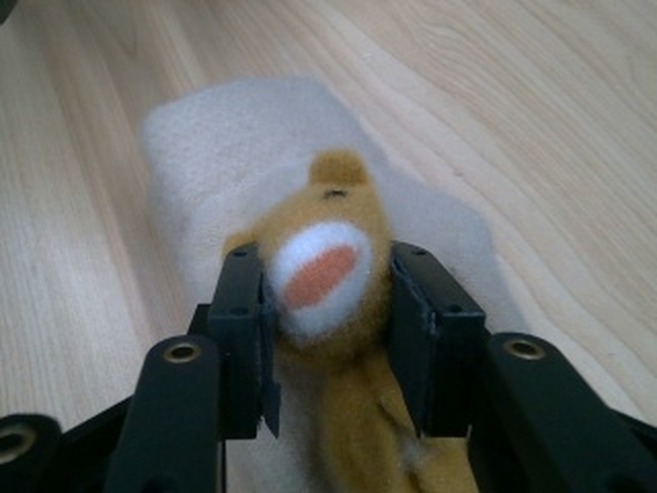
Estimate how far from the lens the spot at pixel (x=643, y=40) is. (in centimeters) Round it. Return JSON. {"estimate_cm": 25}
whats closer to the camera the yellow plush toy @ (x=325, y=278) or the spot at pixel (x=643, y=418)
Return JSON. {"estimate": "yellow plush toy @ (x=325, y=278)"}
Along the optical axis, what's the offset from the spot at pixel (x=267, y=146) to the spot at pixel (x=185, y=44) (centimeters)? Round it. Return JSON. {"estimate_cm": 9}
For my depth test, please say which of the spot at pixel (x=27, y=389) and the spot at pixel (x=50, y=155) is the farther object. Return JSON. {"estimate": "spot at pixel (x=50, y=155)"}
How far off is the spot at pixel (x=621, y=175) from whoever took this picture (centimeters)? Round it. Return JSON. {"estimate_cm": 21}
